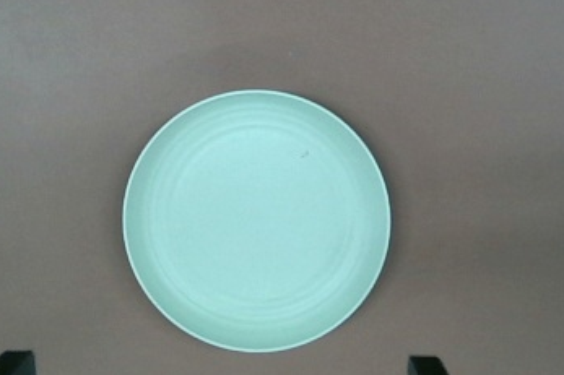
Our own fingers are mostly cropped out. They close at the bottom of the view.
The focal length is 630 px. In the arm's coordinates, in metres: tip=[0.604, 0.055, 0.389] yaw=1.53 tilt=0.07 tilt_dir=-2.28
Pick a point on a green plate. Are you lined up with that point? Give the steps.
Green plate: pixel (259, 213)
Spot straight below the gripper: (276, 174)
Offset right in the picture ≈ -0.016 m
Offset up in the picture ≈ -0.035 m
Picture right, in the arm's axes = (cos(yaw), sin(yaw)) = (cos(1.53), sin(1.53)) = (0.041, 0.999)
Picture up, in the arm's axes = (-sin(yaw), cos(yaw)) = (-0.999, 0.041)
Move = offset right · picture right + offset up · picture up = -0.016 · (0.041, 0.999) + (-0.035) · (-0.999, 0.041) = (0.034, -0.017) m
Goal = tip + move = (0.604, 0.055) + (0.034, -0.017) = (0.638, 0.038) m
Length of the move = √(0.034² + (-0.017)²) = 0.038 m
Lined up (within 0.02 m)? 0.038 ≥ 0.02, so no
